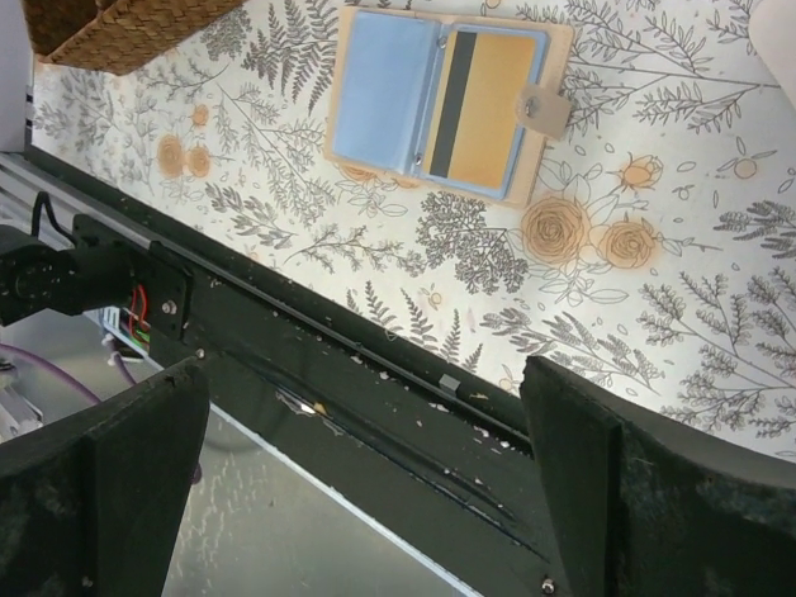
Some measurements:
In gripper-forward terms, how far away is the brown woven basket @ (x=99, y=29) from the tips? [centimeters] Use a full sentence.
Counting only the direction the gripper points, the brown woven basket @ (x=99, y=29) is ahead of the jaw tips by 34.6 cm.

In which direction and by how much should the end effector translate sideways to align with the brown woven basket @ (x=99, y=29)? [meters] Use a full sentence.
I need to move sideways to line up with the brown woven basket @ (x=99, y=29), and the move is 0.206 m to the left.

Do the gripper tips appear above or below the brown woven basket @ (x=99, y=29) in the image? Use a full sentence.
In the image, the gripper tips are below the brown woven basket @ (x=99, y=29).

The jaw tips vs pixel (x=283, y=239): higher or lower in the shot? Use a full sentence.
In the shot, the jaw tips appear lower than pixel (x=283, y=239).

